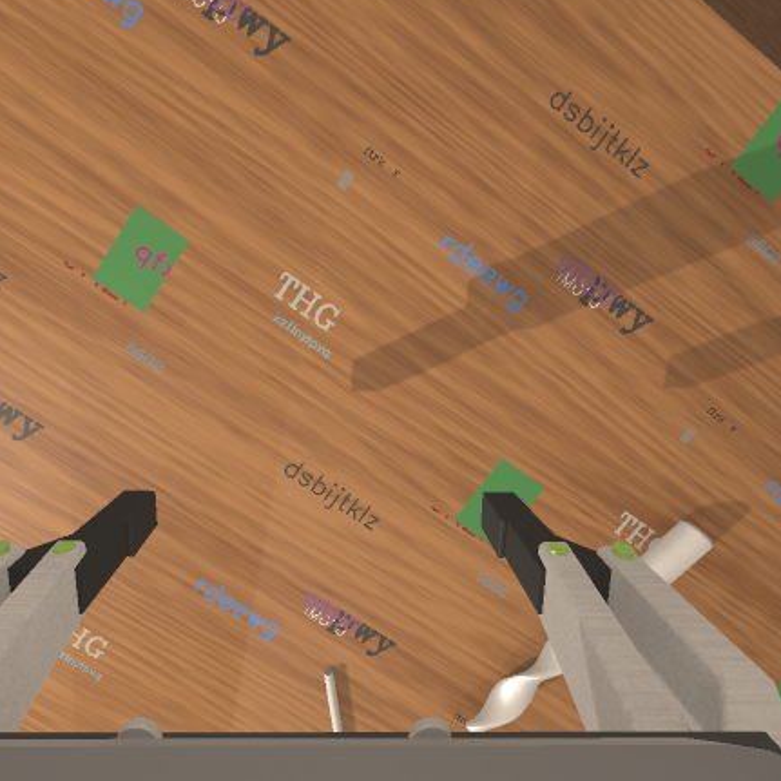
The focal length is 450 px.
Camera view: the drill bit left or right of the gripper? right
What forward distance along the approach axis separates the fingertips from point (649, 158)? 2 inches
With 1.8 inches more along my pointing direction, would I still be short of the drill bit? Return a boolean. false
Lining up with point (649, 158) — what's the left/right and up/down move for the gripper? right by 5 inches, up by 4 inches
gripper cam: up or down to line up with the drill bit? down
